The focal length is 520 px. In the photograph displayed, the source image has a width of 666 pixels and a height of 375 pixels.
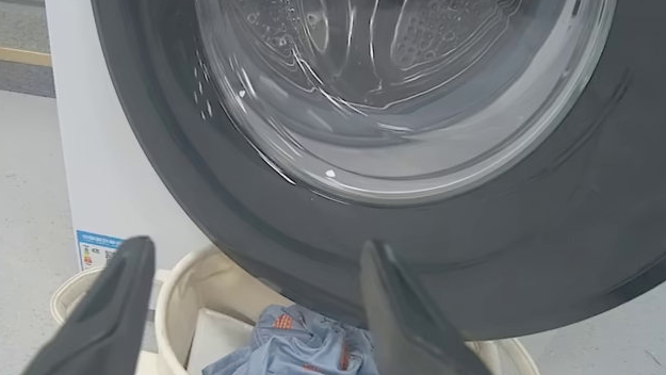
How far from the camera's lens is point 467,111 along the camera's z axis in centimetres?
51.3

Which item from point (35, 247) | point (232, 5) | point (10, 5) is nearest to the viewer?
point (232, 5)

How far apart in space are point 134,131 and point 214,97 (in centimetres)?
8.5

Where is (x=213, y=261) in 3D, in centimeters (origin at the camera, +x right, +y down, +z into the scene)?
(-12.9, 8.1, 55.7)

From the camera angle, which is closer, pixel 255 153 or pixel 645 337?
pixel 255 153

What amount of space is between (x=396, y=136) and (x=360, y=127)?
37mm

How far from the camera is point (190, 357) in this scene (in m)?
0.532

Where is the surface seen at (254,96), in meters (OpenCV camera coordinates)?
(-0.077, -0.089, 0.513)

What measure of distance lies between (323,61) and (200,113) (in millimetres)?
131

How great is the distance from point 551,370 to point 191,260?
537 millimetres

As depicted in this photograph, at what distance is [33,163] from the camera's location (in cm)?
100.6

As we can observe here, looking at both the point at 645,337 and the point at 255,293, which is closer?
the point at 255,293

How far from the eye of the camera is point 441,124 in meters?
0.523

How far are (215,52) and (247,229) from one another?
170mm

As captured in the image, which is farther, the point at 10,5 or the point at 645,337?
the point at 10,5

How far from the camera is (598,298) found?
1.151ft

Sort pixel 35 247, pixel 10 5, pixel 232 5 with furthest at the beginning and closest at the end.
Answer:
pixel 10 5
pixel 35 247
pixel 232 5

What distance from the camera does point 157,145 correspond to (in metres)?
0.490

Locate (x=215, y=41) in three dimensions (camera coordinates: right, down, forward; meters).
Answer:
(-0.110, -0.138, 0.486)

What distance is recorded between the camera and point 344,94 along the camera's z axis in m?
0.529

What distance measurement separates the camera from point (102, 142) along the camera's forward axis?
548mm

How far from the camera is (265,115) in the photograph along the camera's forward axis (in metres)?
0.517

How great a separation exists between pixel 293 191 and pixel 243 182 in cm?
5.0
